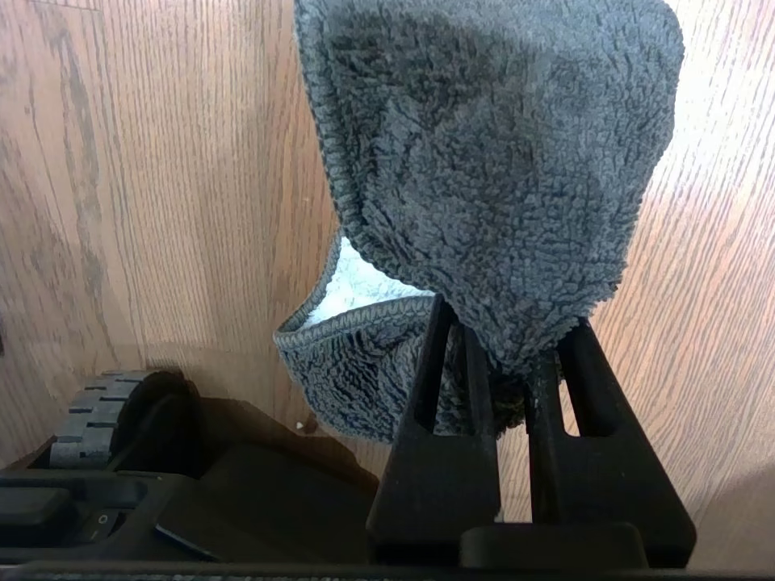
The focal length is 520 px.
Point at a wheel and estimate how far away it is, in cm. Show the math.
Position in the image: (96, 432)
Edge pixels: (85, 386), (132, 439)
Apparent span = √((132 − 85)² + (439 − 386)²) = 71 px
Physical span ≈ 6.3 cm
Depth = focal length × physical span ÷ apparent span = 520 × 6.3 ÷ 71 = 46.1 cm
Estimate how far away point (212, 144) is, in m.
0.443
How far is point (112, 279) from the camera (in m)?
0.499
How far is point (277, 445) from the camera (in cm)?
57.0
